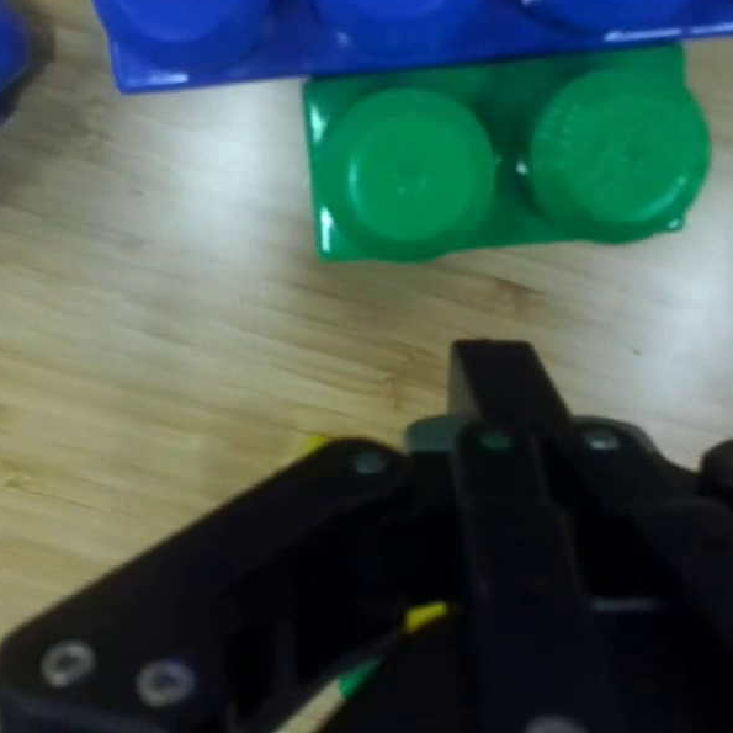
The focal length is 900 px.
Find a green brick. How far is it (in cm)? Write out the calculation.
Position in the image: (542, 149)
Edge pixels: (312, 175), (707, 138)
Apparent size = sqrt((707 - 312)^2 + (175 - 138)^2) = 397 px
Real size: about 5.6 cm
Distance = focal length * real size / apparent size = 900 * 5.6 / 397 = 12.7 cm
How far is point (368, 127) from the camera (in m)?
0.126
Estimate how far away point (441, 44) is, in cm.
13.4
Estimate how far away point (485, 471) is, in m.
0.118
